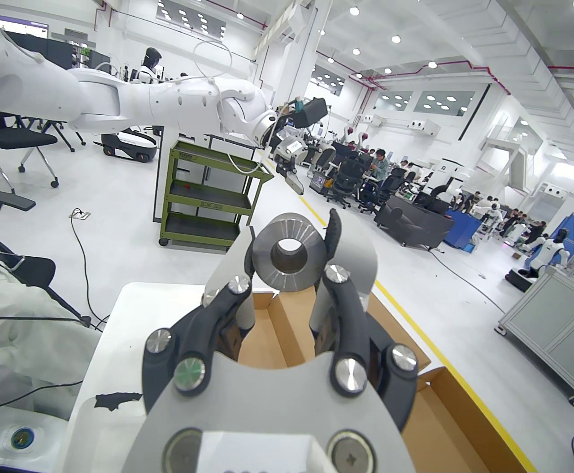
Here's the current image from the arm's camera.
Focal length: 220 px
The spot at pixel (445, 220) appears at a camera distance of 2.73 meters.
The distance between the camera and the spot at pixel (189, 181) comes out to 1.73 meters.
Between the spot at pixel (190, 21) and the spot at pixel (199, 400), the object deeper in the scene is the spot at pixel (190, 21).
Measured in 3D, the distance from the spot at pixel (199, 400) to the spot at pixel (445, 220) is 3.47 meters.
